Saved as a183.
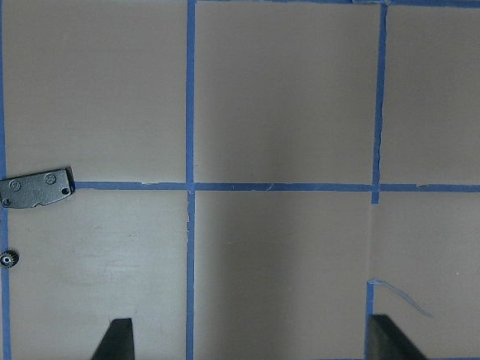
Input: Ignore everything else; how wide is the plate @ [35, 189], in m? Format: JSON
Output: {"answer_m": 0.040}
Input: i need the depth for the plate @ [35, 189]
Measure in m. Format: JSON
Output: {"answer_m": 0.481}
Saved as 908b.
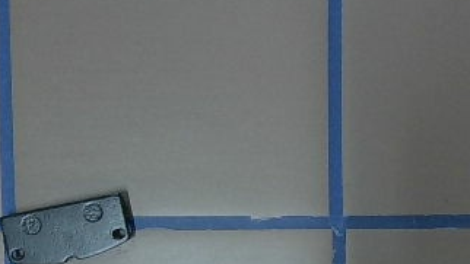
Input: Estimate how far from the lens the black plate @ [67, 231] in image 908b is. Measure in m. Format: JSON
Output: {"answer_m": 0.485}
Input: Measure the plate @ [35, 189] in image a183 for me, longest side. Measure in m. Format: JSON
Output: {"answer_m": 0.092}
